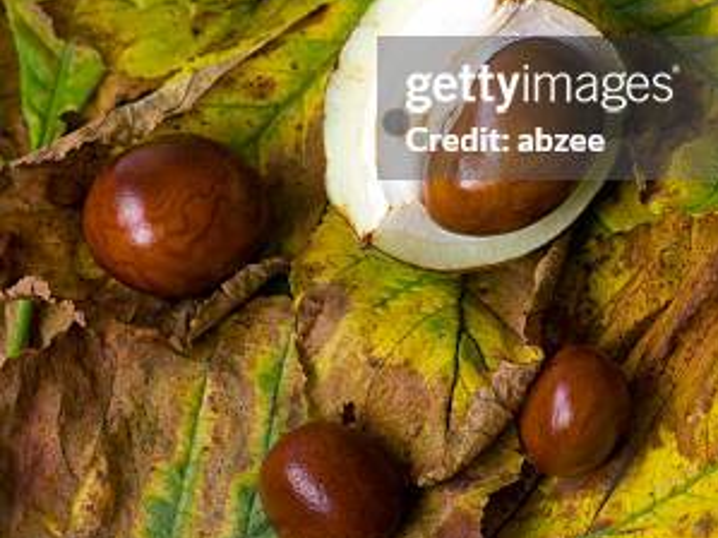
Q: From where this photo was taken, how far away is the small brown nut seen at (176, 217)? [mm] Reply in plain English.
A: From the lens, the small brown nut seen at (176, 217) is about 453 millimetres away.
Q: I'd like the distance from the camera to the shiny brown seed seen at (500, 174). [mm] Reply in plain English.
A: Measured from the camera, the shiny brown seed seen at (500, 174) is 443 millimetres away.
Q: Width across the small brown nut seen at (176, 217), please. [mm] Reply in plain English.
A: From the image, the width of the small brown nut seen at (176, 217) is estimated at 28 millimetres.
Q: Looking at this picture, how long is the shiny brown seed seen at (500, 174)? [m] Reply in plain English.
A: The longest side of the shiny brown seed seen at (500, 174) is approximately 0.032 metres.
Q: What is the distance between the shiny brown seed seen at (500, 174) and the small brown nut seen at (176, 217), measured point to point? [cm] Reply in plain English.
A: The straight-line distance between the shiny brown seed seen at (500, 174) and the small brown nut seen at (176, 217) is 5.1 centimetres.
